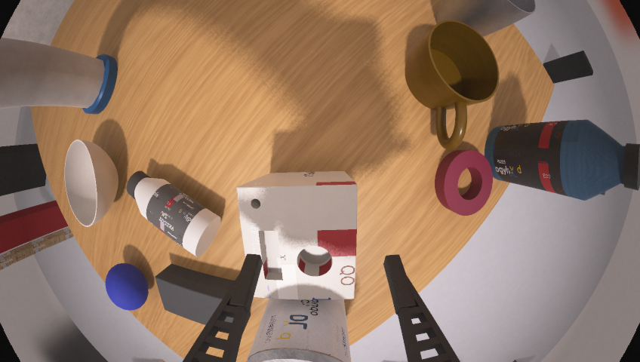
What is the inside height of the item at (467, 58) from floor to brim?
5.4 cm
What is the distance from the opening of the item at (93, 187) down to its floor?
5.0 cm
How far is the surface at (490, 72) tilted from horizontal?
89 degrees
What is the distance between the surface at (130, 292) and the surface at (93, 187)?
15.9 cm
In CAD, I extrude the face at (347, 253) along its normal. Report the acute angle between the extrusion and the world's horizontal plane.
90 degrees
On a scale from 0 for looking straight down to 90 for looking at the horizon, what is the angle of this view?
8 degrees
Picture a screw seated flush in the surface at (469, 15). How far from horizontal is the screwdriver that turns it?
6 degrees
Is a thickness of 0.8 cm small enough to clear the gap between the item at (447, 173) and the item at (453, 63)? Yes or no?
yes
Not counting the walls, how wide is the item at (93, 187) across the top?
10.4 cm
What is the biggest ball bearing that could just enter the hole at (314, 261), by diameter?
2.1 cm
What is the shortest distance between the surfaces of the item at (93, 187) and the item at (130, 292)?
6.2 cm
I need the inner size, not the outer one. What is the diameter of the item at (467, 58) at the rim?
6.8 cm
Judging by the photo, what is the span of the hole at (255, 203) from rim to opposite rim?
0.6 cm
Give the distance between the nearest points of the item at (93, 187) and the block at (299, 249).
19.2 cm
